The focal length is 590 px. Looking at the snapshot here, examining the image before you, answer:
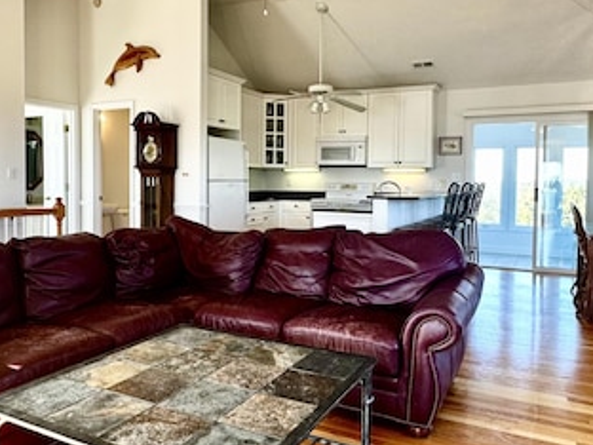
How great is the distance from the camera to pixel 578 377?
148 inches

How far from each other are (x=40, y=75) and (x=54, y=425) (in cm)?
563

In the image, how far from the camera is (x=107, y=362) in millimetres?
2302

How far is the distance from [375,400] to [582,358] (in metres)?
2.06

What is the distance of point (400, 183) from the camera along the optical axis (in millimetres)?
8744

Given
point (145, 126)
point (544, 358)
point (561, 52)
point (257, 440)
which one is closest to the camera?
point (257, 440)

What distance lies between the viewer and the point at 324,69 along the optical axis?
8559mm

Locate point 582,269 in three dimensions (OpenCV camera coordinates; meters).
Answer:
(2.79, 0.47, 5.84)

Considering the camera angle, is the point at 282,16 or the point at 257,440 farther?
the point at 282,16

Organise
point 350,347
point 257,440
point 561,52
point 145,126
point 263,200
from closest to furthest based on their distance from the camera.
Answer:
1. point 257,440
2. point 350,347
3. point 145,126
4. point 561,52
5. point 263,200

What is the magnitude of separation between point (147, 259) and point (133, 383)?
1.82 meters

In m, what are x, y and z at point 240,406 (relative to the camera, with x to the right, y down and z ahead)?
(-0.18, 0.60, 1.89)

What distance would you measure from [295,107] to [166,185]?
125 inches

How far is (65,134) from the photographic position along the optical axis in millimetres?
6962

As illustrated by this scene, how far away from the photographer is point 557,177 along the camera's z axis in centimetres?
803

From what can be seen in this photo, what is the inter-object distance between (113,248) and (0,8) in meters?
3.25

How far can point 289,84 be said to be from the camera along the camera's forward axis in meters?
9.01

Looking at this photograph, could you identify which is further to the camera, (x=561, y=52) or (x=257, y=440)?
(x=561, y=52)

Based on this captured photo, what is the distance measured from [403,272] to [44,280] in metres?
2.04

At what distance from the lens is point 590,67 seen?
754cm

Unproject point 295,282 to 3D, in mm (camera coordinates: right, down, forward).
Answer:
(-8, 392, 3804)

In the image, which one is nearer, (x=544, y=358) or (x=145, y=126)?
(x=544, y=358)

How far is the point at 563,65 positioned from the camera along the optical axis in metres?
7.59
